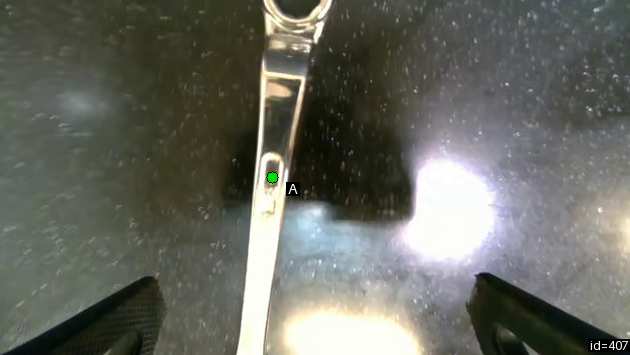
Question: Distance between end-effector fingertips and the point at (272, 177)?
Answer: Roughly 5cm

